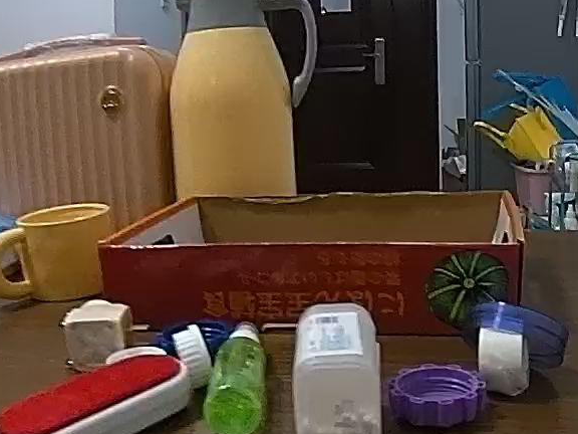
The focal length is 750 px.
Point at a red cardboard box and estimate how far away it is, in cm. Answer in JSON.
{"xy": [417, 260], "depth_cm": 53.5}
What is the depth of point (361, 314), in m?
0.411
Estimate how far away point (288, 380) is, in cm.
48.1
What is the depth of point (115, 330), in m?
0.493
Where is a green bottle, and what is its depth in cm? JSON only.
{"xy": [234, 405], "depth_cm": 40.2}
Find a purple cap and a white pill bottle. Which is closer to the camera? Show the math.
Purple cap: at (423, 396), depth ≈ 42.4 cm
White pill bottle: at (334, 351), depth ≈ 35.9 cm
Depths: 35.9 < 42.4
Closer to the camera: white pill bottle
